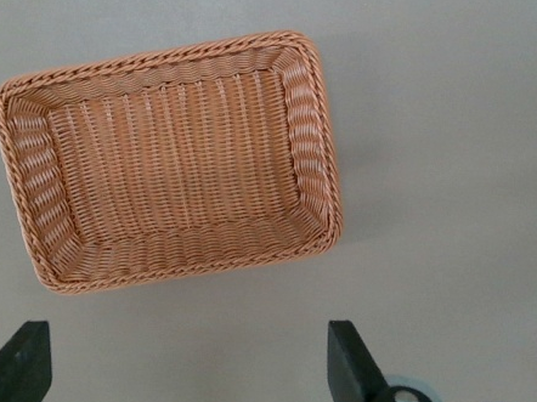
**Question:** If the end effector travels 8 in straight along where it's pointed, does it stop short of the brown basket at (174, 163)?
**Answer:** yes

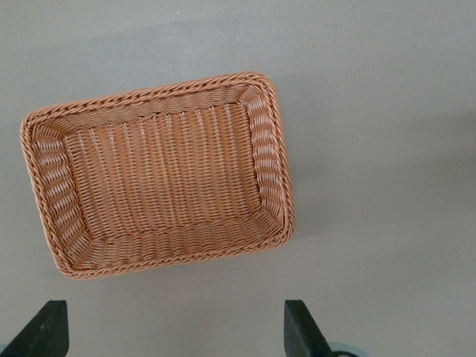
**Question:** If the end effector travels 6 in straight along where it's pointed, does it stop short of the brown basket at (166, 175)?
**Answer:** yes

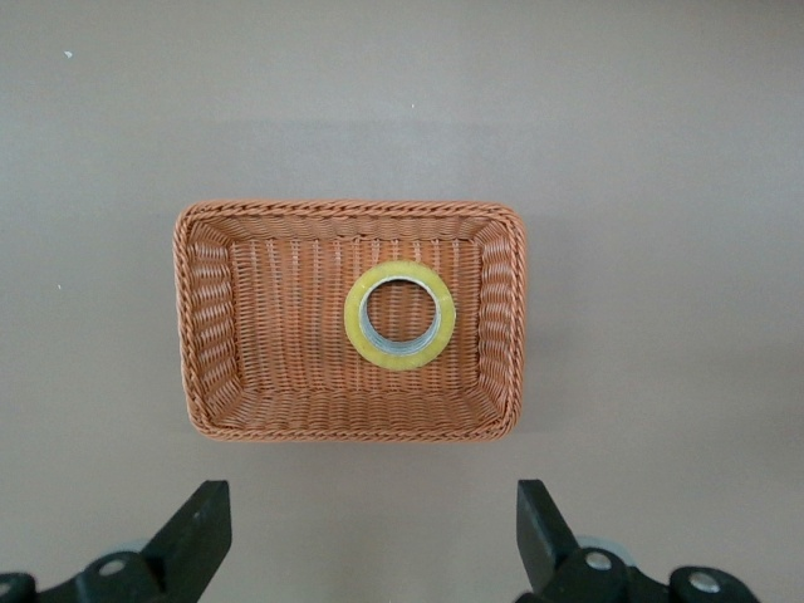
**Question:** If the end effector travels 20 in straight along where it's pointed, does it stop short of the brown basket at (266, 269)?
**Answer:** no

